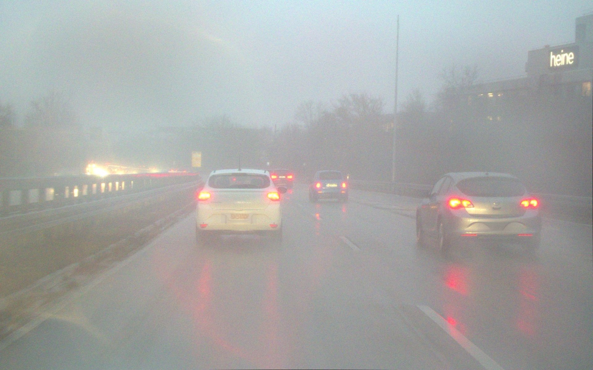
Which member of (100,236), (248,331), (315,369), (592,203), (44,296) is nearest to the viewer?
(315,369)

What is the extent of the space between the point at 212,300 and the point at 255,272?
3.10 ft

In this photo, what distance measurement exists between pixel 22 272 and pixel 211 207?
6217 millimetres

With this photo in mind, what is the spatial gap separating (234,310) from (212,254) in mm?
1109

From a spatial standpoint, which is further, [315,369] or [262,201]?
[262,201]

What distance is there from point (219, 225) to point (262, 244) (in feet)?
2.87

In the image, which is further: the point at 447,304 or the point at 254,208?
the point at 254,208

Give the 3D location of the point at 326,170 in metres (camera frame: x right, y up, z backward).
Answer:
(1.48, 0.48, -48.18)

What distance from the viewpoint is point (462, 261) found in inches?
704

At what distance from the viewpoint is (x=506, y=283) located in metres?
17.8

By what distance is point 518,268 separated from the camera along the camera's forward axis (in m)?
17.6

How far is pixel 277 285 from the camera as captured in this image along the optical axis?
1967 cm

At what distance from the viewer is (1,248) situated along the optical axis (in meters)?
16.6

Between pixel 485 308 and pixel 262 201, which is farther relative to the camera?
pixel 262 201

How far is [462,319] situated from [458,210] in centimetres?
182

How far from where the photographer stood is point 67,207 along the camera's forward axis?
795 inches

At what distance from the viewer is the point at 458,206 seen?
17687mm

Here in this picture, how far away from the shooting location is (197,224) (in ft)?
64.6

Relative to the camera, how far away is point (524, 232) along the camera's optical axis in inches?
697

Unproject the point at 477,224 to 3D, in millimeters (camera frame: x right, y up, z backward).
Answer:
(3072, -723, -17825)

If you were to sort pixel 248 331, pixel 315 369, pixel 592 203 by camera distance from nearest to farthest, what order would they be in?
pixel 315 369 → pixel 592 203 → pixel 248 331

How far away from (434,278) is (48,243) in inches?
261

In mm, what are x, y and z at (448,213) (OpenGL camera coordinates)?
(2618, -539, -18032)
